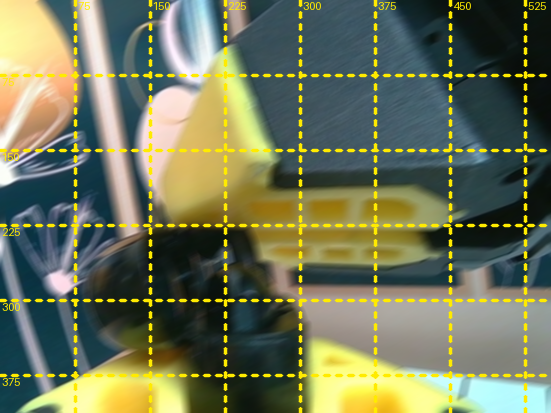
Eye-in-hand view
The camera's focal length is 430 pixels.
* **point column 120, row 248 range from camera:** 8 centimetres
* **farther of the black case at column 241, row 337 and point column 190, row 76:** point column 190, row 76
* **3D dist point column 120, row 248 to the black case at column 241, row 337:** 3 centimetres
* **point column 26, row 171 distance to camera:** 53 centimetres
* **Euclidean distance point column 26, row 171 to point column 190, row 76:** 40 centimetres
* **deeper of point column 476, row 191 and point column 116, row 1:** point column 116, row 1
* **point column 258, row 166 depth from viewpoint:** 8 centimetres
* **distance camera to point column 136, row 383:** 7 centimetres
